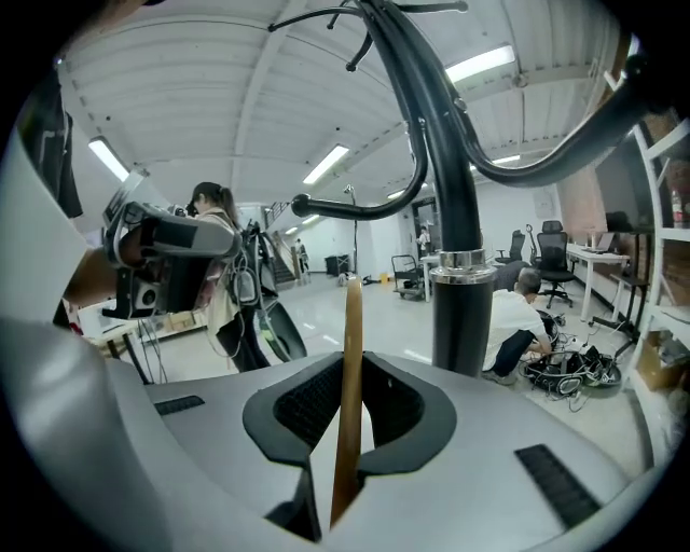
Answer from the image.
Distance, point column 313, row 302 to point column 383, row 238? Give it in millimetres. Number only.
2634
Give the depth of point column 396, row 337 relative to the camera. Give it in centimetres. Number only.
174.5
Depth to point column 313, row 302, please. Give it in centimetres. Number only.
360.9
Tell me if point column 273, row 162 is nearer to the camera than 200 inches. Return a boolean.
true
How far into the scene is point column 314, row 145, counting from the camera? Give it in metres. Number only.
2.241
